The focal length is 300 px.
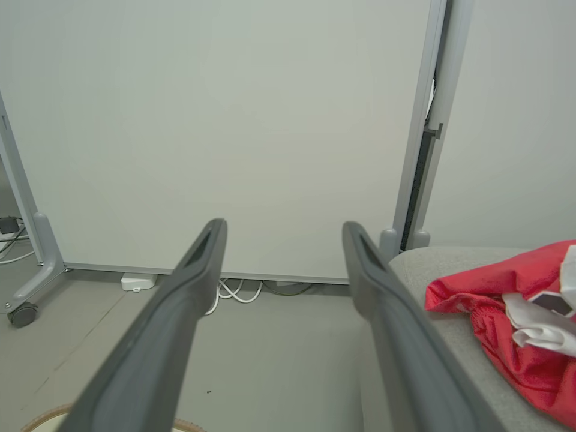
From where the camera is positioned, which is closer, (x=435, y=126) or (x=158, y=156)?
(x=435, y=126)

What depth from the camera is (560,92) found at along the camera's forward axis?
22.29 inches

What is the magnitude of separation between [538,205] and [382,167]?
1.260 ft

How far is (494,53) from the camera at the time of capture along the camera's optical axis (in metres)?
0.55

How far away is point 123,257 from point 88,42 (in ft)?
1.80

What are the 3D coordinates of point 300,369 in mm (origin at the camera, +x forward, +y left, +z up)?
(655, -27, -343)

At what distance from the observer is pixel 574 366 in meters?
0.22

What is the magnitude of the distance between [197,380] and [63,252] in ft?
1.91

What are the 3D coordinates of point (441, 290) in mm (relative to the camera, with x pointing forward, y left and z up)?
(348, -183, -88)

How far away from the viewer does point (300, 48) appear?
58.1 cm

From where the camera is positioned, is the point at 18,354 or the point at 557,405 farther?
the point at 18,354

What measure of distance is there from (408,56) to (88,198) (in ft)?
2.75

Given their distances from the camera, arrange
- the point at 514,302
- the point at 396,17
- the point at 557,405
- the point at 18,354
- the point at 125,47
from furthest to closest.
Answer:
the point at 18,354 > the point at 125,47 > the point at 396,17 > the point at 514,302 > the point at 557,405

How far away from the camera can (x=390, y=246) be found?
0.76m

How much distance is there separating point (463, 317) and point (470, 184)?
1.524 ft

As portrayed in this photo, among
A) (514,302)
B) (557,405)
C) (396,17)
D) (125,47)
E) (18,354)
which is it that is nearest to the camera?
(557,405)

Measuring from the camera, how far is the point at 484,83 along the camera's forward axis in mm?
580

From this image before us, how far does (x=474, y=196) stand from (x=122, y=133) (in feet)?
2.77

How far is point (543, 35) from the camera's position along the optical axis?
52.8cm

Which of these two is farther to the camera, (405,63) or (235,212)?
(235,212)

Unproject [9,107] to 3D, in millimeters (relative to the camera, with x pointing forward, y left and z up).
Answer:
(675, 672, 263)

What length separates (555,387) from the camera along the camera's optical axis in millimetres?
222

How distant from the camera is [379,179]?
0.69 metres
